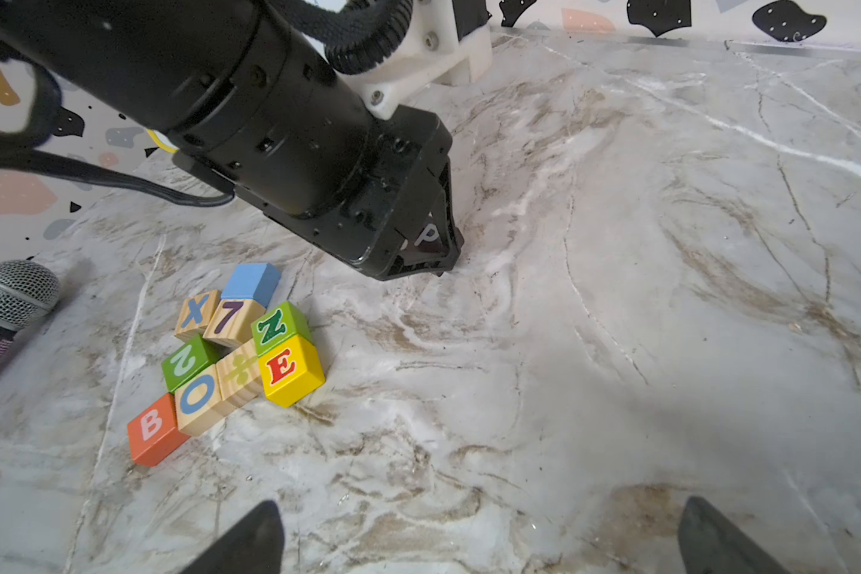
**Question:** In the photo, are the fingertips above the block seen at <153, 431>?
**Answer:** No.

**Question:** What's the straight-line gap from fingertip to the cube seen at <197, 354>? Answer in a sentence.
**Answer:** From the end effector fingertips to the cube seen at <197, 354> it is 25.9 centimeters.

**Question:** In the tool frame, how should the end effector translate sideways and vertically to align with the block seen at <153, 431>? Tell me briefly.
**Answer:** Shift 20.3 centimeters to the left and 9.4 centimeters down.

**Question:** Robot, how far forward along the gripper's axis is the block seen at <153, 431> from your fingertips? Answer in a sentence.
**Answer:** Counting only the direction the gripper points, the block seen at <153, 431> is ahead of the jaw tips by 11.9 centimeters.

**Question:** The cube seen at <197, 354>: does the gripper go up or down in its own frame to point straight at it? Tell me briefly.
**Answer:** Go down.

